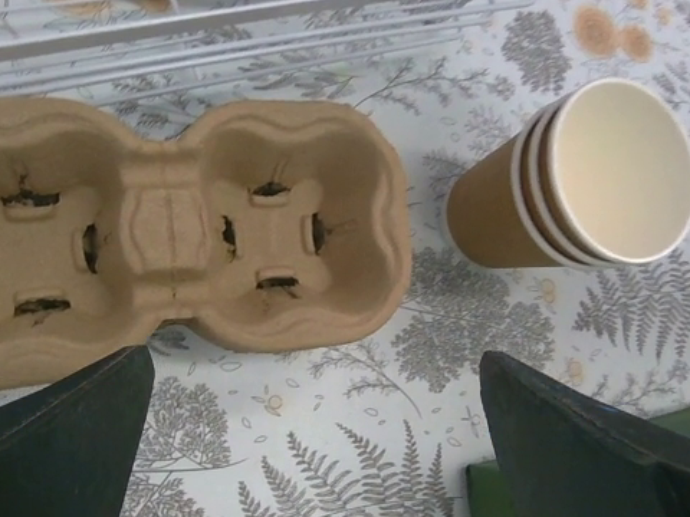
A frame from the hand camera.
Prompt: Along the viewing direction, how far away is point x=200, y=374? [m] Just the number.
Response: 0.295

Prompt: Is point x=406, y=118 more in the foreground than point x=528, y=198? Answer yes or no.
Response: No.

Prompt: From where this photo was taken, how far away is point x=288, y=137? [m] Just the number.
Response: 0.244

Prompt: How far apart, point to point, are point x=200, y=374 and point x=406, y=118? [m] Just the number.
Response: 0.202

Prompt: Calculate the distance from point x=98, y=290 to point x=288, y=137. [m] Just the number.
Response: 0.106

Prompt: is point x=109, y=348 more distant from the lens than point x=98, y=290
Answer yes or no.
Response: No.

